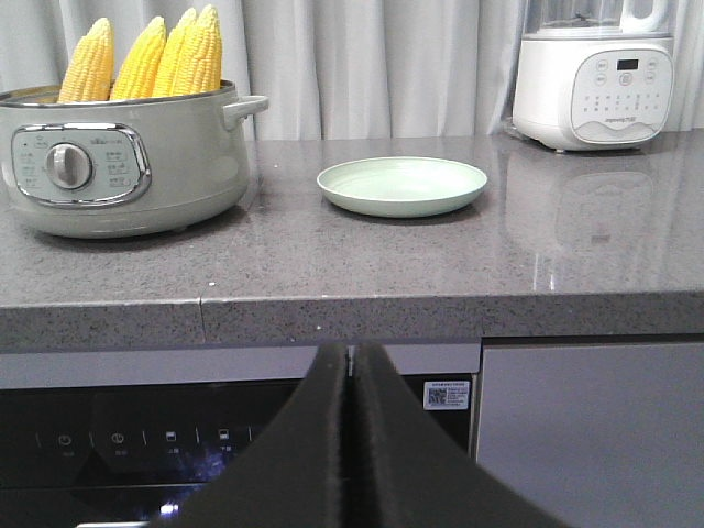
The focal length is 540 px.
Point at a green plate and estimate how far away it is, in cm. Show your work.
Position in the image: (399, 186)
Opposite edges: (320, 187), (483, 187)
Size in pixels = 483 - 320 = 163 px
Actual size ~ 19.0 cm
Depth = focal length * actual size / size in pixels = 540 * 19.0 / 163 = 62.9 cm
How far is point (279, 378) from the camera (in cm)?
47.5
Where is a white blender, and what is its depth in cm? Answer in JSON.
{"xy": [595, 79], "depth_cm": 78.3}
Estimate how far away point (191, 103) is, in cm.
51.8
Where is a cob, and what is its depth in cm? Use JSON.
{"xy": [89, 74], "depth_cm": 61.8}
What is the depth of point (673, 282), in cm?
44.2
